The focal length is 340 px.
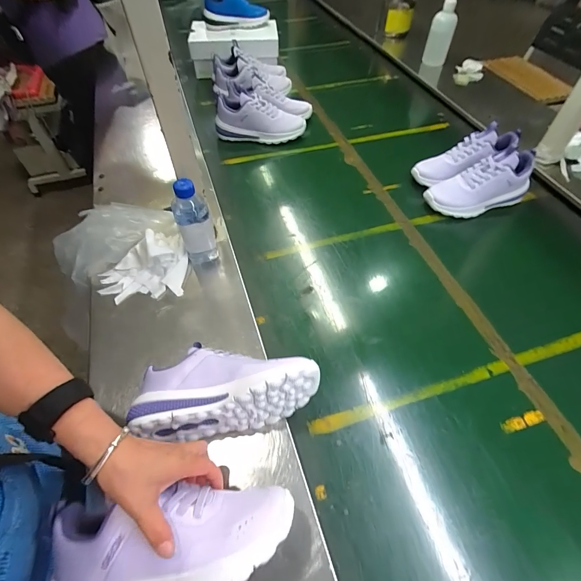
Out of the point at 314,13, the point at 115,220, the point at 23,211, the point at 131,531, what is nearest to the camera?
the point at 131,531

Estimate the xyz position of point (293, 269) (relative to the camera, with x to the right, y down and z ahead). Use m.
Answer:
(0.007, -0.042, 0.674)

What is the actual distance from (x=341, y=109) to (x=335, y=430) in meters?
1.12

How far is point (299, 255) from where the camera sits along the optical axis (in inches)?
27.02

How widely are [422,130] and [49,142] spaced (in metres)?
1.61

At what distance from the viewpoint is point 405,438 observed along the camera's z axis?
0.49 metres

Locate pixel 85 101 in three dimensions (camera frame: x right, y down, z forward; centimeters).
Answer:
(-65.6, -60.5, 109.2)

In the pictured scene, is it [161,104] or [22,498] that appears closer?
[22,498]

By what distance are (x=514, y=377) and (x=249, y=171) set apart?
2.357 feet

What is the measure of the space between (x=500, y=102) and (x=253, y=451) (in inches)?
50.92

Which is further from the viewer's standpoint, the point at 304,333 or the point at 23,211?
the point at 23,211

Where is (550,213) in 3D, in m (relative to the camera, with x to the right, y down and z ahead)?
(0.616, -0.182, 0.806)

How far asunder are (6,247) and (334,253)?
1661mm

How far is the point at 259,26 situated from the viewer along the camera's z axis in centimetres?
106.9

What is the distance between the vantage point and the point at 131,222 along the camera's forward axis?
0.62m

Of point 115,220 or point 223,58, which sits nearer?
point 115,220

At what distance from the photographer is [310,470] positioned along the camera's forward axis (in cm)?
46.4

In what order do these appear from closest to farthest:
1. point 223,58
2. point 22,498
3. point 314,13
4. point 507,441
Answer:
1. point 22,498
2. point 507,441
3. point 223,58
4. point 314,13

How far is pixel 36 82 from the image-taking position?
1361 millimetres

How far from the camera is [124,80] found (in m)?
1.10

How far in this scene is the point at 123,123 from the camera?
109.1 cm

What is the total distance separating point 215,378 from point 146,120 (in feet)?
3.15

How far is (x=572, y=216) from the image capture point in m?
0.77
